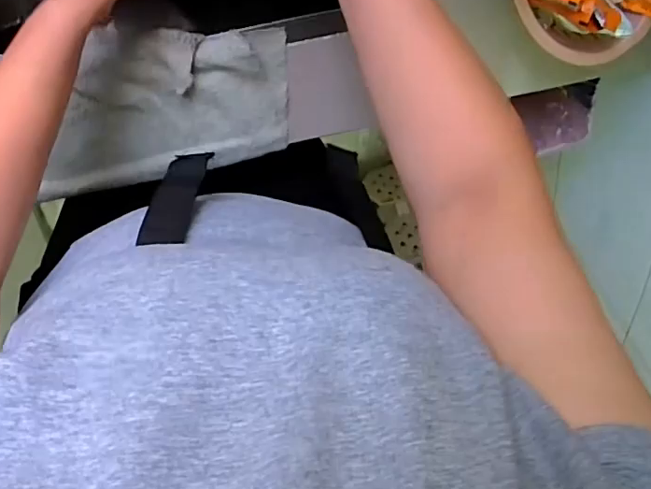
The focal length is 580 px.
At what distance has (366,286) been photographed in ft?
0.894

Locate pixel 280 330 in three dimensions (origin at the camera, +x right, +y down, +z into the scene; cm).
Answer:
(-1.8, 3.7, 25.1)

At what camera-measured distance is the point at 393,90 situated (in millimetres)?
367

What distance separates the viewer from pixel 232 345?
0.239m

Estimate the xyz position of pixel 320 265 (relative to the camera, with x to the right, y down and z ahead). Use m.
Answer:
(-0.002, 0.010, 0.283)

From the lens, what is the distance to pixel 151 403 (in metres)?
0.204

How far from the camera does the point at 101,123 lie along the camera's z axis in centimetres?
51.0

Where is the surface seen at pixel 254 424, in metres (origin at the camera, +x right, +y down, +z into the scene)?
(-0.024, 0.071, 0.219)

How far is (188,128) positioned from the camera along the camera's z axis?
0.540 meters

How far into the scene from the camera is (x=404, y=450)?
0.696ft

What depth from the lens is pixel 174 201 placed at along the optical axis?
0.383 metres

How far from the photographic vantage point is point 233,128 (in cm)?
55.1
